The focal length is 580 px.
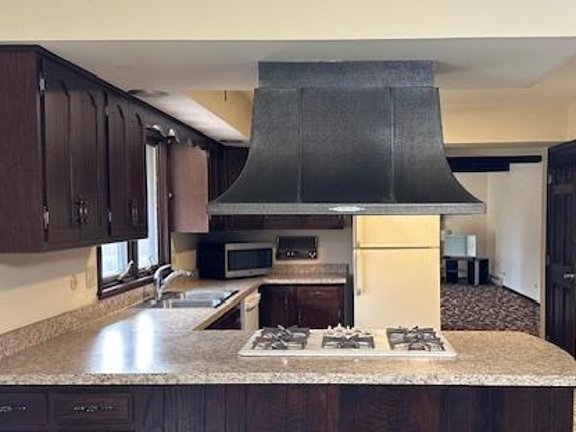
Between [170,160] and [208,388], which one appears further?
[170,160]

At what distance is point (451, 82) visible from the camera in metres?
2.72

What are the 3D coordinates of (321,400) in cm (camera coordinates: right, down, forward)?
(13, 72, 221)

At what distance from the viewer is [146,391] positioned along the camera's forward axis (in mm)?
2288

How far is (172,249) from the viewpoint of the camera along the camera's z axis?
16.2ft

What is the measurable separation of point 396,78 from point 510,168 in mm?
8693

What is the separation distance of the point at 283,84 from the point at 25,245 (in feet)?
3.99

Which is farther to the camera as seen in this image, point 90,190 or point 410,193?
point 90,190

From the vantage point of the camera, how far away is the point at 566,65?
11.7 ft

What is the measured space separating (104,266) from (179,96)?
1189 mm

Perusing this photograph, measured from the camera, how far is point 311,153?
2.49m

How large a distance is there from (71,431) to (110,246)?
1705mm

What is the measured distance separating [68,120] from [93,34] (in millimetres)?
477

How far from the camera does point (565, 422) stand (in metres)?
2.08

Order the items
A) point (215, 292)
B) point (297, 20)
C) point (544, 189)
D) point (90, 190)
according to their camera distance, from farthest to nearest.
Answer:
point (544, 189) > point (215, 292) > point (90, 190) > point (297, 20)

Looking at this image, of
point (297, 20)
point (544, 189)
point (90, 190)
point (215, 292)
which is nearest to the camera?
point (297, 20)

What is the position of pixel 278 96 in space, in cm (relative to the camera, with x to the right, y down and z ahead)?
(-4, -51, 253)

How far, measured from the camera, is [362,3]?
2137 millimetres

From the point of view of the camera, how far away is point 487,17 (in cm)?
206

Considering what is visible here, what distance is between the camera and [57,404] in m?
2.31

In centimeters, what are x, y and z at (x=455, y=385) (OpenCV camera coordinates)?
(64, 65, 213)

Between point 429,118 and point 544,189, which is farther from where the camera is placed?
point 544,189

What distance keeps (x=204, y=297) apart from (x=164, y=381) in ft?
6.66
